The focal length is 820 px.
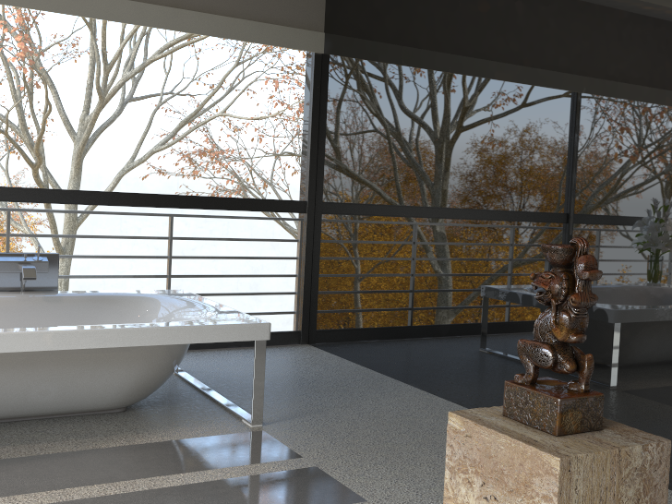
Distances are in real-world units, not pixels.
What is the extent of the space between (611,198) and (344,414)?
1.73m

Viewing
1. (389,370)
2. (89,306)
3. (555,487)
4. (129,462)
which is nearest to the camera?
(555,487)

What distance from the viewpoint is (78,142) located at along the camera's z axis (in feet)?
58.1

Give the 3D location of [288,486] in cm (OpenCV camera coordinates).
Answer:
(-18, 91, 319)

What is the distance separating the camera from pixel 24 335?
3.44 meters

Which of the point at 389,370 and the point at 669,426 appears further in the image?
the point at 389,370

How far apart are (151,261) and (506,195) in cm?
394

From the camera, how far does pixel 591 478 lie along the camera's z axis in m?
1.44

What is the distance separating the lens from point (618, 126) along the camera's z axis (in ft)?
11.7

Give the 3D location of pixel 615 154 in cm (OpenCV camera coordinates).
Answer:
(124, -43, 358)

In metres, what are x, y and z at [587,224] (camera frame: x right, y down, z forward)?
(1.16, -0.13, 3.72)

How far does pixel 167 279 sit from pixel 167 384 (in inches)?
168

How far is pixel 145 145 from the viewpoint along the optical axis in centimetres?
723

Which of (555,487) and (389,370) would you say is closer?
(555,487)

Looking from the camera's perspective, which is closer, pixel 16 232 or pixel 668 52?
pixel 668 52

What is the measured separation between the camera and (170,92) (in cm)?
2005

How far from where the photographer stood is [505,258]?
4229 millimetres

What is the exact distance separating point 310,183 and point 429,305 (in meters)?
1.70

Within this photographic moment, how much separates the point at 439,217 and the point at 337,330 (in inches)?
56.9

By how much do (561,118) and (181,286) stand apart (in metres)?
4.39

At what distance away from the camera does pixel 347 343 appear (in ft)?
18.7

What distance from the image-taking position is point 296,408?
14.3 ft

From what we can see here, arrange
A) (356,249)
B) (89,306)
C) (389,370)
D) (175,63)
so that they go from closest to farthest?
(89,306)
(389,370)
(356,249)
(175,63)
